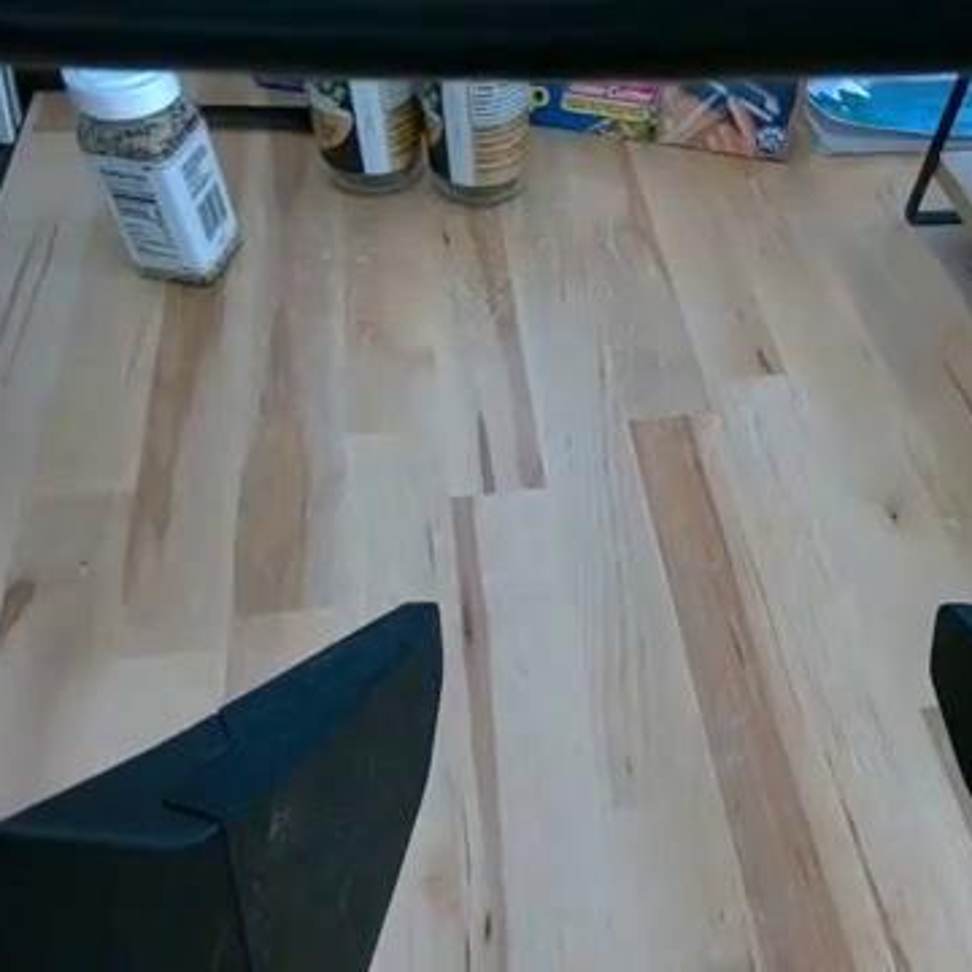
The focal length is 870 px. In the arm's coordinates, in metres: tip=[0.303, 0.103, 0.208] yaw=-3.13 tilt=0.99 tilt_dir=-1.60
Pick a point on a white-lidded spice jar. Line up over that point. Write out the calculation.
White-lidded spice jar: pixel (147, 147)
Spot straight below the gripper: (603, 942)
Offset right in the image ≈ -0.210 m
Offset up in the image ≈ 0.303 m
Image right, in the arm's axes = (cos(yaw), sin(yaw)) = (cos(-3.13), sin(-3.13)) = (-1.000, -0.012)
Image up, in the arm's axes = (-sin(yaw), cos(yaw)) = (0.012, -1.000)
Move = offset right * image right + offset up * image up = -0.210 * (-1.000, -0.012) + 0.303 * (0.012, -1.000) = (0.214, -0.300) m
Goal = tip + move = (0.303, 0.103) + (0.214, -0.300) = (0.517, -0.197) m
Distance to move = sqrt(0.214^2 + (-0.300)^2) = 0.369 m
Lined up already (within 0.02 m)? 0.369 >= 0.02, so no
